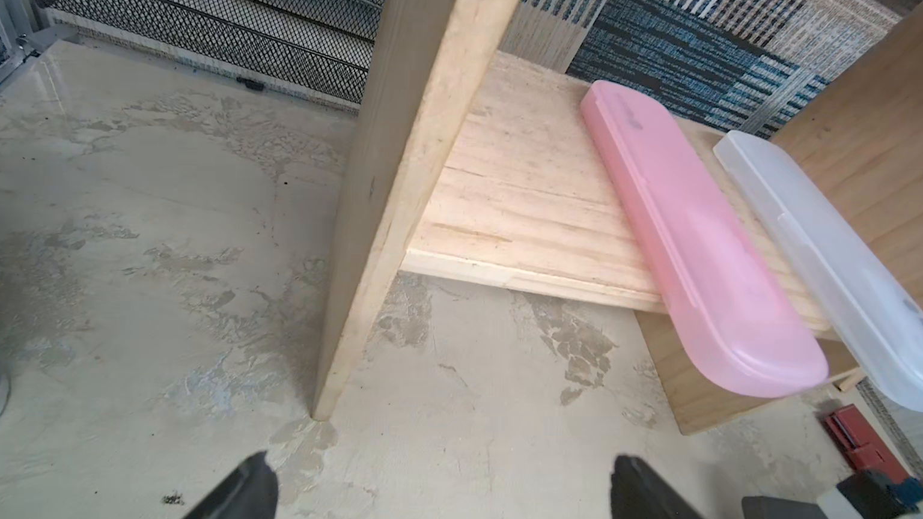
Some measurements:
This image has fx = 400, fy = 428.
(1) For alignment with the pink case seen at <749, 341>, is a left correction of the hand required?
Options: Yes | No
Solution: No
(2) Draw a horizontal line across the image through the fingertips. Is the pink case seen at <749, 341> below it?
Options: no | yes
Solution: no
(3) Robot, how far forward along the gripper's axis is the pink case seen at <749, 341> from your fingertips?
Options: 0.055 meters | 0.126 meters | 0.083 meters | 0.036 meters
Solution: 0.083 meters
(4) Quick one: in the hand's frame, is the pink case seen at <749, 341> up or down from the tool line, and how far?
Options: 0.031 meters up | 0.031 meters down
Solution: 0.031 meters down
